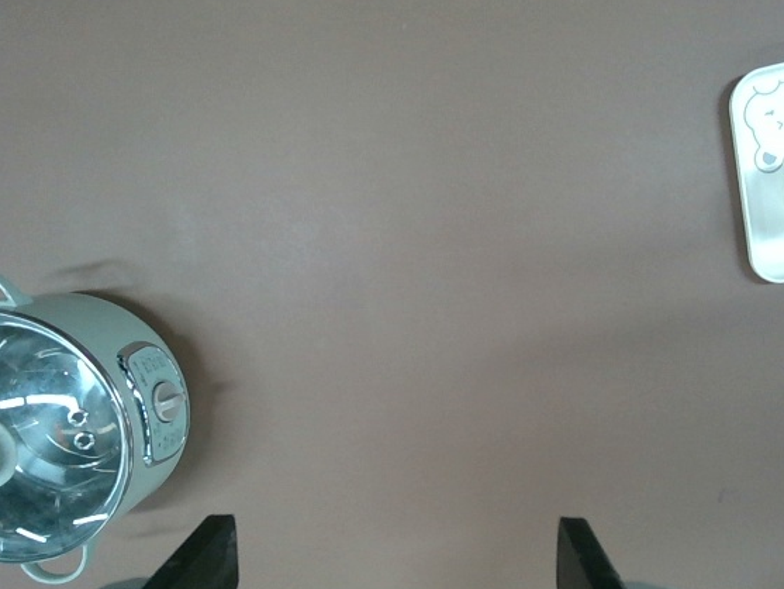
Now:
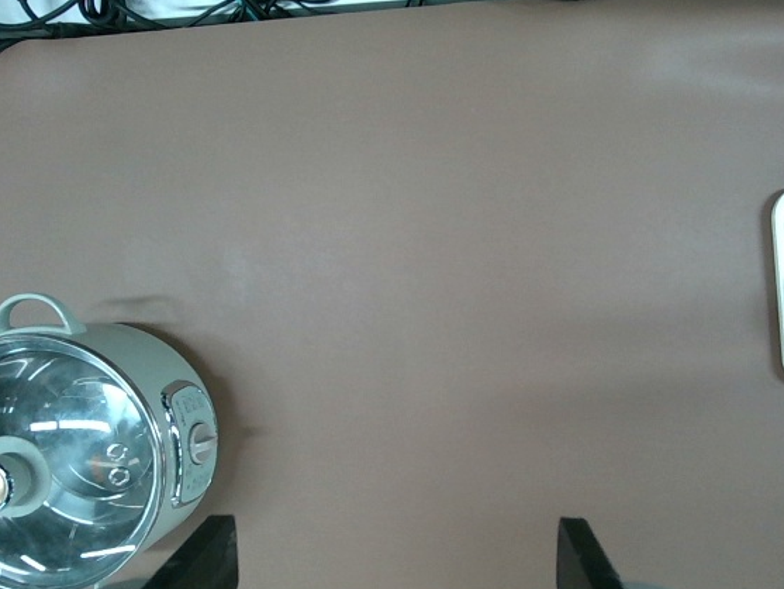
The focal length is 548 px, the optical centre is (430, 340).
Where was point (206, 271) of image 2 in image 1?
[152, 229]
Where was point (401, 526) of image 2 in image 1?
[381, 463]
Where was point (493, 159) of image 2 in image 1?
[431, 78]
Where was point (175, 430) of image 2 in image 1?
[137, 392]
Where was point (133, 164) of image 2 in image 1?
[58, 125]
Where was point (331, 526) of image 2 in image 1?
[312, 470]
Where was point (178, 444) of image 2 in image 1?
[141, 406]
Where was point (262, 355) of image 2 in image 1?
[221, 309]
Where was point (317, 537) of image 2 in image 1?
[300, 482]
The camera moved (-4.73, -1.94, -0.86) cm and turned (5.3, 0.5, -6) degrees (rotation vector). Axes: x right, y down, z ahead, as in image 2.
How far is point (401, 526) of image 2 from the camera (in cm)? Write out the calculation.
Match in image 1: (381, 463)
Lens distortion: small
Corrected for the turn = (381, 463) rotated by (-5.3, -0.5, 6) degrees = (359, 511)
Parallax in x = 359 - 401 = -42 px
Pixels from centre = 359 - 430 = -71 px
Depth = (focal length × move right - pixels from centre × move ahead) / parallax = (548 × (-4.73) - (-71) × (-0.86)) / (-42) = (-2592.04 - 61.06) / (-42) = -2653.1 / (-42) = 63.2 cm
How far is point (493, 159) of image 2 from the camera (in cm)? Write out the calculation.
Match in image 1: (431, 78)
Lens distortion: small
Corrected for the turn = (431, 78) rotated by (-5.3, -0.5, 6) degrees = (450, 139)
Parallax in x = 450 - 493 = -43 px
Pixels from centre = 450 - 430 = 20 px
Depth = (focal length × move right - pixels from centre × move ahead) / parallax = (548 × (-4.73) - 20 × (-0.86)) / (-43) = (-2592.04 - (-17.2)) / (-43) = -2574.84 / (-43) = 59.9 cm
